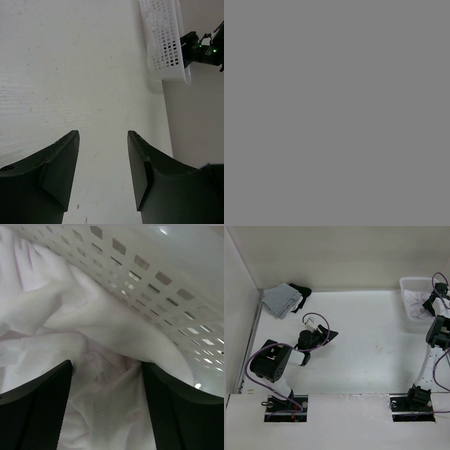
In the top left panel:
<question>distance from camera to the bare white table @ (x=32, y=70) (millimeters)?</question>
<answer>195mm</answer>
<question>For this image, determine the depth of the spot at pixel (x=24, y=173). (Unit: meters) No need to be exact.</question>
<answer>0.06m</answer>
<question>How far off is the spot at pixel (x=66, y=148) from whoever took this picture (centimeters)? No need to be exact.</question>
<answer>11cm</answer>
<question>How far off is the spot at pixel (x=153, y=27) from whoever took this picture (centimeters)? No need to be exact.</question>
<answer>55cm</answer>
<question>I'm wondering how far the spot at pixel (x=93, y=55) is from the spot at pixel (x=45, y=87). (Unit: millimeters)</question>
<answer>127mm</answer>
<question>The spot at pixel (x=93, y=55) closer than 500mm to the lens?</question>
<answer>yes</answer>
